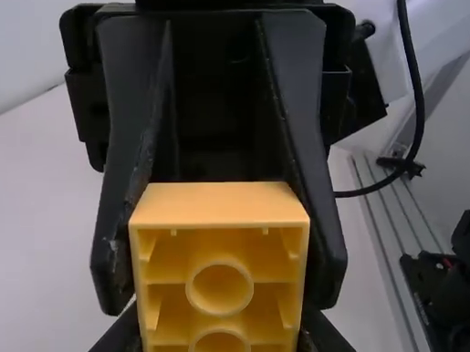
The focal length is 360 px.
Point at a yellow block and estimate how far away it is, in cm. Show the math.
Location: (219, 249)
Edges: (136, 289), (302, 289)
Apparent span = 302 - 136 = 166 px
Physical span ≈ 3.1 cm
Distance = focal length · physical span / apparent span = 360 · 3.1 / 166 = 6.7 cm
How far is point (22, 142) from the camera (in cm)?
55.0
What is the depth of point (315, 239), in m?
0.066
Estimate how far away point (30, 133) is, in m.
0.575
